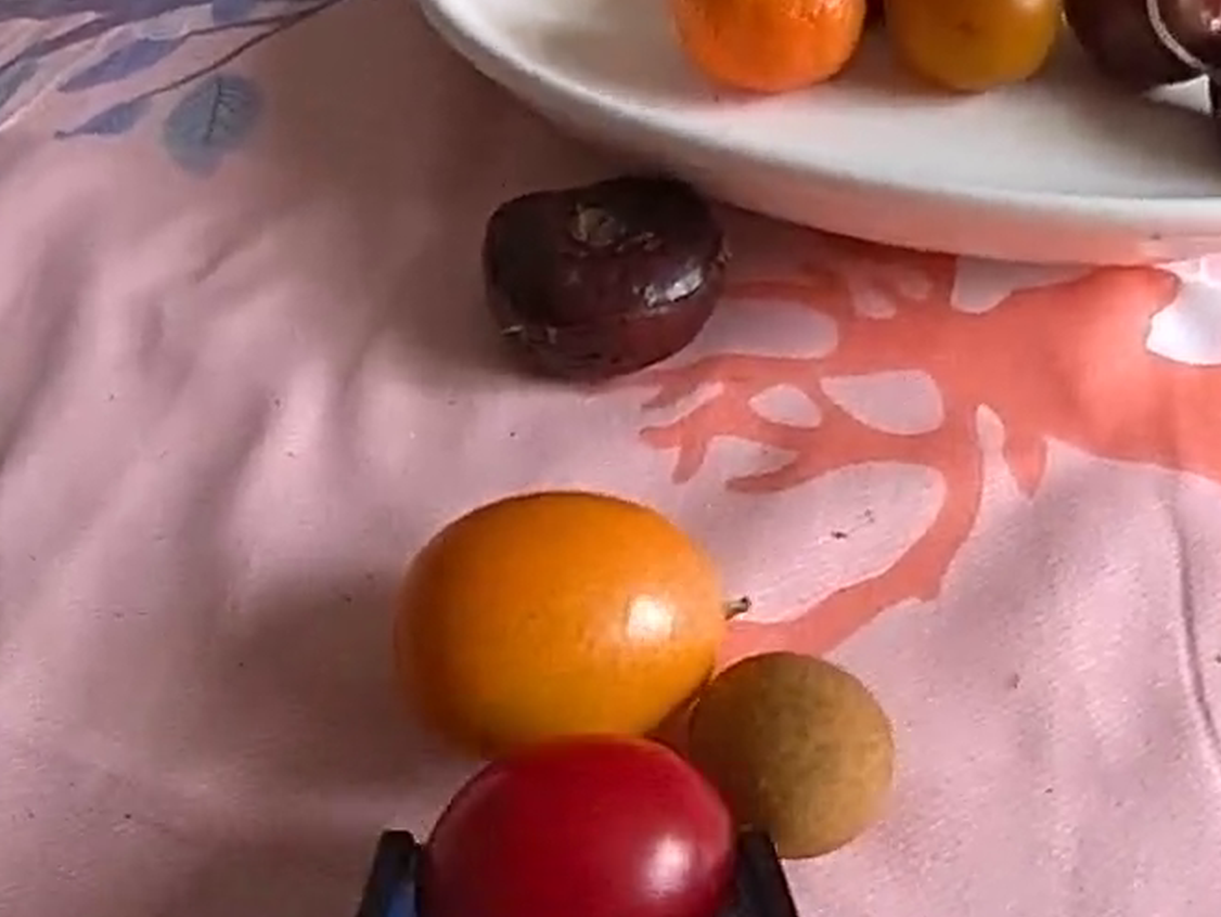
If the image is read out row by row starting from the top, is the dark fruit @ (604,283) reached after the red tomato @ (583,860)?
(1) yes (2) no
(2)
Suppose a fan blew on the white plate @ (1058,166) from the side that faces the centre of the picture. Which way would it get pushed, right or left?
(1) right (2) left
(1)
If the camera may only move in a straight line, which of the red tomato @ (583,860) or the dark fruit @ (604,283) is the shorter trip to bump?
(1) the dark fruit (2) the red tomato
(2)
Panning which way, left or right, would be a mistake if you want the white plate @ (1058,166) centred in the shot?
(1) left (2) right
(1)
